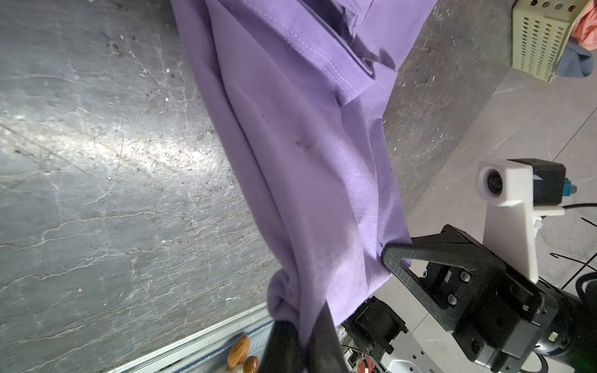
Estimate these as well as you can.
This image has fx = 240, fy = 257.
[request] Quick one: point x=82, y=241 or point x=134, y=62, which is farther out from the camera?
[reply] Point x=82, y=241.
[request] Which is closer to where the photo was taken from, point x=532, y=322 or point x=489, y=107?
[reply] Point x=532, y=322.
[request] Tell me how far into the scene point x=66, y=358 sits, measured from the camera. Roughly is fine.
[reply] 20 centimeters.
